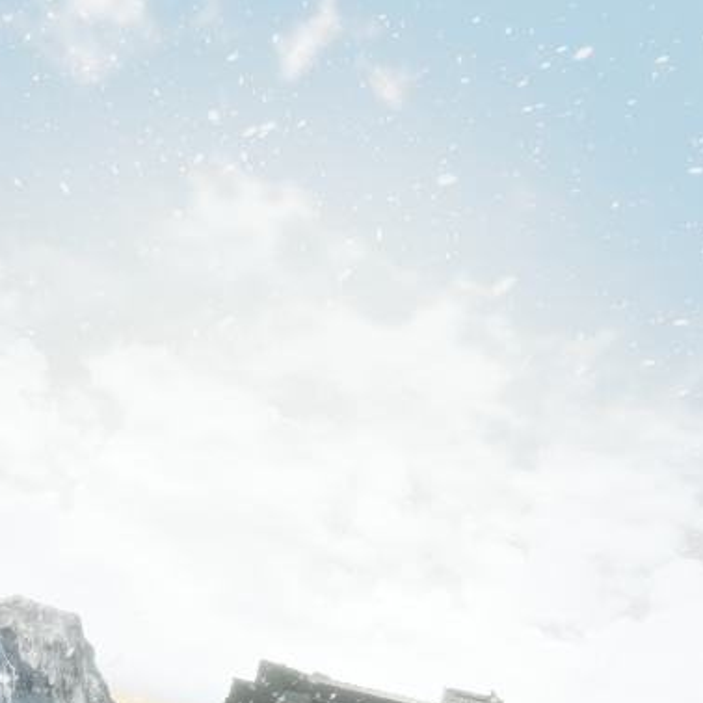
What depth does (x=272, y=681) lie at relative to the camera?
1007 inches

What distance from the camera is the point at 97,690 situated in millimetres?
21215

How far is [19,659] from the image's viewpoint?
2018cm

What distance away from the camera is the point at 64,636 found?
868 inches

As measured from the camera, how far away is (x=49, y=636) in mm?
21568

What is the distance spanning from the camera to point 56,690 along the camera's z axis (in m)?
19.9
